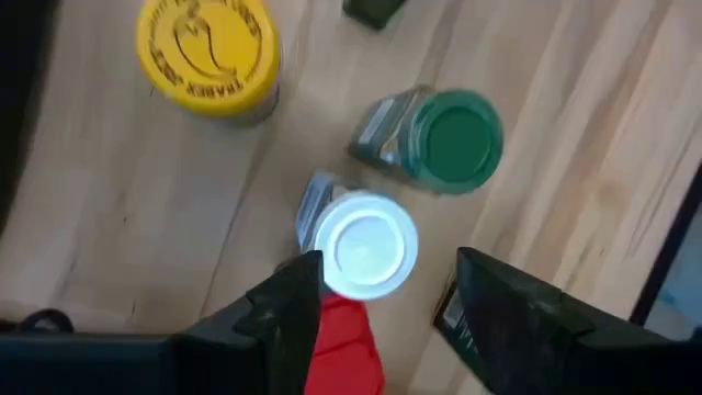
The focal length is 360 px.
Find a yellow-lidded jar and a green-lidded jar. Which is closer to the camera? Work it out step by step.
Yellow-lidded jar: pixel (206, 54), depth ≈ 12.1 cm
Green-lidded jar: pixel (452, 139), depth ≈ 14.7 cm
Comparison: 12.1 < 14.7
Closer: yellow-lidded jar
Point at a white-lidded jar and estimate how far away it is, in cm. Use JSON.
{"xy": [364, 244], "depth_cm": 13.7}
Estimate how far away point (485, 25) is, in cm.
25.2
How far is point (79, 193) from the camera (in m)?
0.218
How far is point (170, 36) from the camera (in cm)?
11.7
